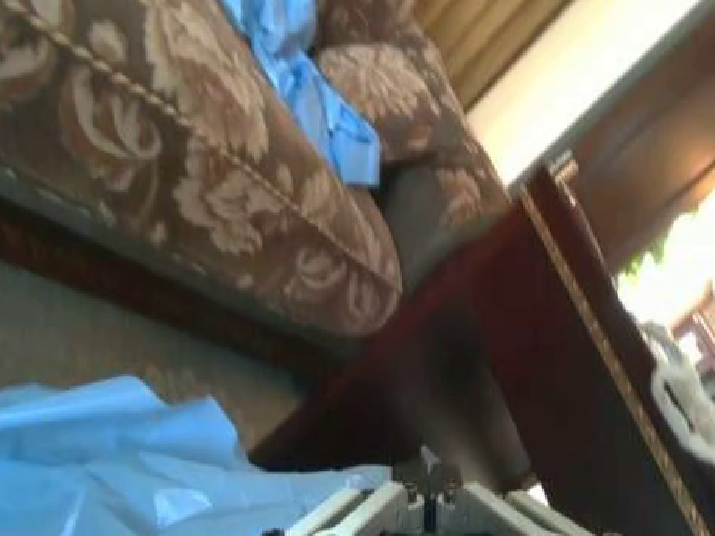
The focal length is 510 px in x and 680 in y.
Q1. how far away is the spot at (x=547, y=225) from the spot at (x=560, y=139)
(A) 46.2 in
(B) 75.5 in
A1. (B)

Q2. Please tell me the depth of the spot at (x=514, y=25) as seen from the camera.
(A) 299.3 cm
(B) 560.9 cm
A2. (A)

